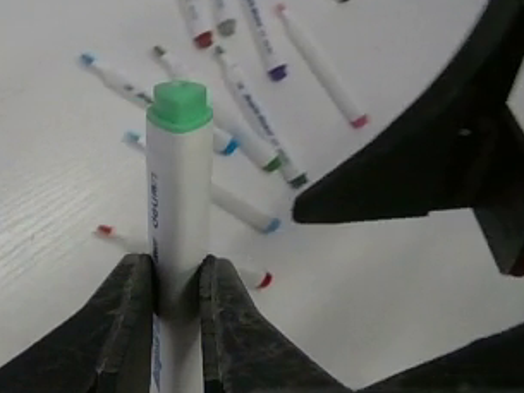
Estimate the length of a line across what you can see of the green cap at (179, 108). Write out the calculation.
Real size ≈ 1.1 cm
Edge pixels: (179, 79), (179, 133)
Apparent size = 133 - 79 = 54 px
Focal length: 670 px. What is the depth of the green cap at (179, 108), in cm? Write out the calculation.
Depth = focal length * real size / apparent size = 670 * 1.1 / 54 = 13.6 cm
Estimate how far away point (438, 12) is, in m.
0.615
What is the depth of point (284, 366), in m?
0.084
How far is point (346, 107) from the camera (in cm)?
50.4
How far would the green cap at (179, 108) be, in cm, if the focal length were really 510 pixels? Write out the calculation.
Depth = focal length * real size / apparent size = 510 * 1.1 / 54 = 10.4 cm
